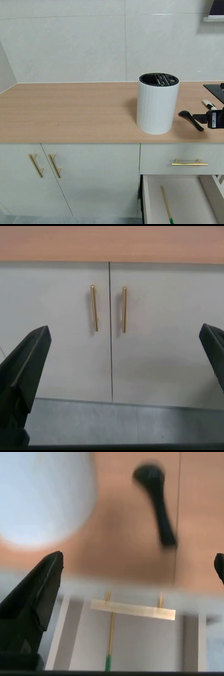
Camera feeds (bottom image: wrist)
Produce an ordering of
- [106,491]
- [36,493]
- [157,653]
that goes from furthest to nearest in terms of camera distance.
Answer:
[157,653]
[106,491]
[36,493]

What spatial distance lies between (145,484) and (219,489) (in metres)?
0.13

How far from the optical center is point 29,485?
21.0cm

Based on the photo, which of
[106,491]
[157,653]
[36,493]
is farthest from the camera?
[157,653]

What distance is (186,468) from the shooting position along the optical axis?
0.38 metres

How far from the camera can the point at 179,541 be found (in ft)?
0.99

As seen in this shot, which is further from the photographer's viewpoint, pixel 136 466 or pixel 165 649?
pixel 165 649

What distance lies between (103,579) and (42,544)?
0.11m

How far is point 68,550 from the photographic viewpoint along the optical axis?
11.97 inches

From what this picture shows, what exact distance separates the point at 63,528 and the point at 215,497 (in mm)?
259

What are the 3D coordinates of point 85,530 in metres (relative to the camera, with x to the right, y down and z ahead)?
(-0.041, -0.053, 0.318)

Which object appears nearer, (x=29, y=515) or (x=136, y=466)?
(x=29, y=515)

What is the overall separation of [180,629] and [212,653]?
16.66 inches

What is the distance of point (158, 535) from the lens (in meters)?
0.31

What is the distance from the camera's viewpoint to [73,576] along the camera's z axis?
0.29 meters

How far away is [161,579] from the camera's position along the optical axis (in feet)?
0.91

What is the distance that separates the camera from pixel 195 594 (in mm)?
265

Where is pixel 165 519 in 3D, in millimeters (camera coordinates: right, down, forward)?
(84, -71, 312)

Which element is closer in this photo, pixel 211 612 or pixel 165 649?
pixel 211 612

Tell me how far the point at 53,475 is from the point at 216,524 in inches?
9.68

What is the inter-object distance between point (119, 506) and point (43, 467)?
6.19 inches

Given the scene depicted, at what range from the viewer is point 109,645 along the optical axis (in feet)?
2.08

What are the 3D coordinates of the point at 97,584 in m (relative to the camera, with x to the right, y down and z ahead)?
(-0.019, 0.028, 0.280)
